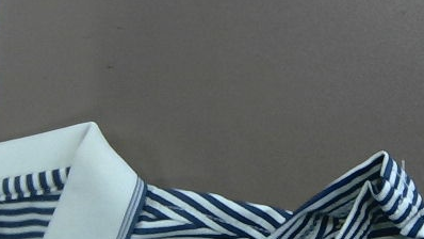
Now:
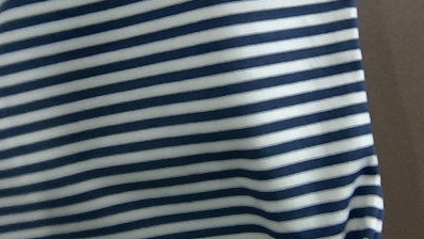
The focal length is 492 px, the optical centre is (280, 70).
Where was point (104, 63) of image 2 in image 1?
out of view
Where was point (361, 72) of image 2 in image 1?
out of view
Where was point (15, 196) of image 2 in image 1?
out of view
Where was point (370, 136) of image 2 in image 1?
out of view
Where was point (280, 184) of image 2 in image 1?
out of view
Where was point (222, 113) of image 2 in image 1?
out of view
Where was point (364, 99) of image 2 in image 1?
out of view
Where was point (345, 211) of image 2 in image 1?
out of view
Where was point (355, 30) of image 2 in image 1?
out of view
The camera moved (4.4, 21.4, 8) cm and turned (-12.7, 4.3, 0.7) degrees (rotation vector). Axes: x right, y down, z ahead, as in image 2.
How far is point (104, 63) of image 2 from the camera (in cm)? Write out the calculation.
Same point in image 1: out of view, so can't triangulate
Depth by eye ≈ 14.8 cm
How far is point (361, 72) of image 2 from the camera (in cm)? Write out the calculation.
Same point in image 1: out of view, so can't triangulate
Depth by eye ≈ 14.8 cm
